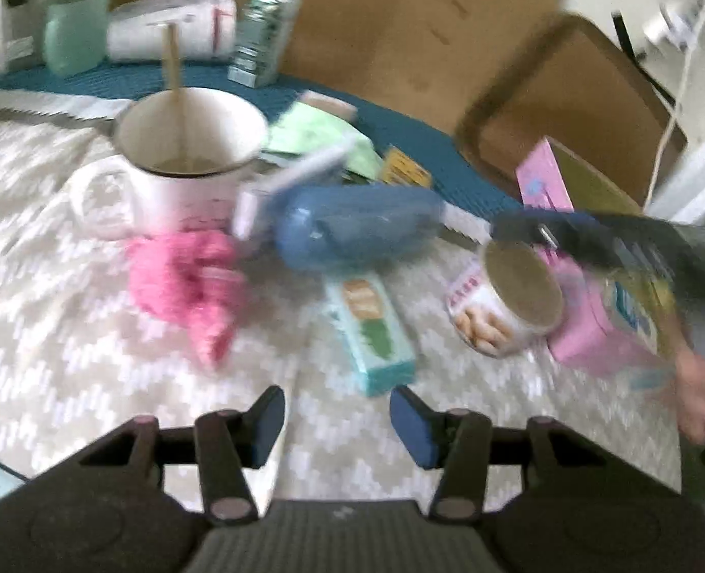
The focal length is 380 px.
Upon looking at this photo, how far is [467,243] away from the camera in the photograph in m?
0.348

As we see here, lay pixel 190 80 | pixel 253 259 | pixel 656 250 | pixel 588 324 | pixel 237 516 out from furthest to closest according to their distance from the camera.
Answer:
pixel 190 80, pixel 588 324, pixel 253 259, pixel 656 250, pixel 237 516

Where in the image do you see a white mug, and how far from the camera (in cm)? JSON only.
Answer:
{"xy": [181, 159], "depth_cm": 21.5}

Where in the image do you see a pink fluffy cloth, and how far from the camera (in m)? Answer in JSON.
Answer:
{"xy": [191, 282], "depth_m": 0.183}

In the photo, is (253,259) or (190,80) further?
(190,80)

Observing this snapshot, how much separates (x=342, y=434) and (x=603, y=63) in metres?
0.554

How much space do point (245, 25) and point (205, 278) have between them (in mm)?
312

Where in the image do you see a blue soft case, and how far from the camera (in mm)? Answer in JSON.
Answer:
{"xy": [359, 231], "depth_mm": 235}

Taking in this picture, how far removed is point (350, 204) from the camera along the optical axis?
0.225m

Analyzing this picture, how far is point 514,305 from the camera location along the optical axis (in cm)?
24.8

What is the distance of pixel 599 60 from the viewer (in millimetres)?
368

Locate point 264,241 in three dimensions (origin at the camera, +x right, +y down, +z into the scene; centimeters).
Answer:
(-5.5, -2.8, 23.1)

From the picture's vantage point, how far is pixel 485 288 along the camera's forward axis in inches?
9.96

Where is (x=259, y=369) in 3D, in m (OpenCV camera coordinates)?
(-0.054, 0.048, 0.214)

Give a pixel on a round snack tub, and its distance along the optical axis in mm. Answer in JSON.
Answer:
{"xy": [512, 302], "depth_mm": 248}

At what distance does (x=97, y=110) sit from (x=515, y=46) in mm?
495

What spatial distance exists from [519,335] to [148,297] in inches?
9.52

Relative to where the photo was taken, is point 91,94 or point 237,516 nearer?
point 237,516

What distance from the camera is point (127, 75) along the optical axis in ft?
1.046

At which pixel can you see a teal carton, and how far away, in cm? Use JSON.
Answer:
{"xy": [372, 333], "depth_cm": 24.2}

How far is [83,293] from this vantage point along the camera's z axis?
0.191 meters

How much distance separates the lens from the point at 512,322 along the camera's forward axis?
0.247 metres

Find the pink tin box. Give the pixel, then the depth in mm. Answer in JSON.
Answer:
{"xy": [604, 313], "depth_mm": 266}
